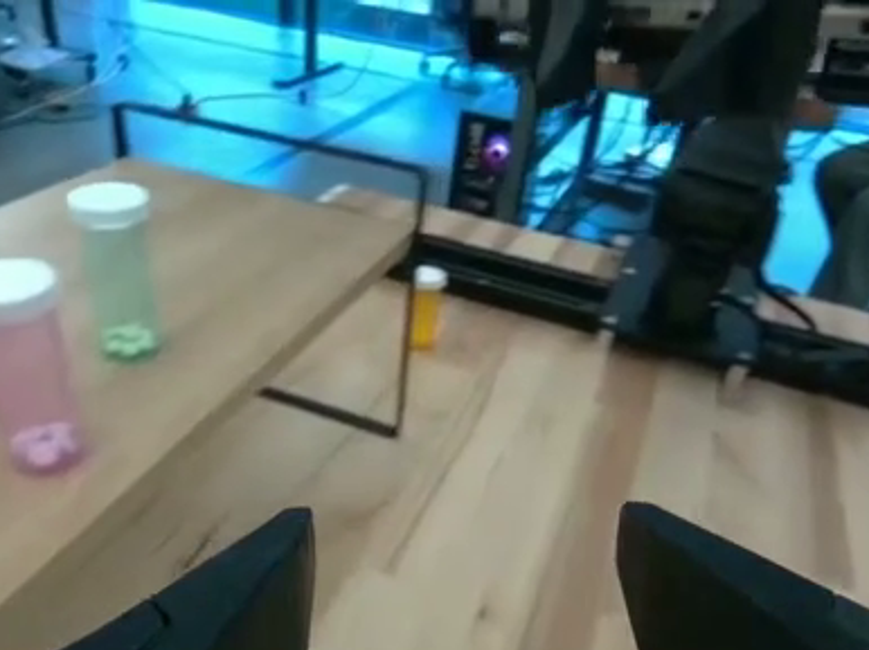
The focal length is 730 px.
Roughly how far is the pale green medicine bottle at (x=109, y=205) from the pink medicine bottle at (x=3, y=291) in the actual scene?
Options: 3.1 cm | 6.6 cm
6.6 cm
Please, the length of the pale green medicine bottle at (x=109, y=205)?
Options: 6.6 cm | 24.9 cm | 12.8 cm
6.6 cm
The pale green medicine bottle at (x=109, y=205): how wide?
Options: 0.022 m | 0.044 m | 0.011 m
0.022 m
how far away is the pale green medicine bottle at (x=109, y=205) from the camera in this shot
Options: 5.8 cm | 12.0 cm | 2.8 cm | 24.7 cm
24.7 cm
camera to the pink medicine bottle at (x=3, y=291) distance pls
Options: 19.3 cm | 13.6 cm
19.3 cm
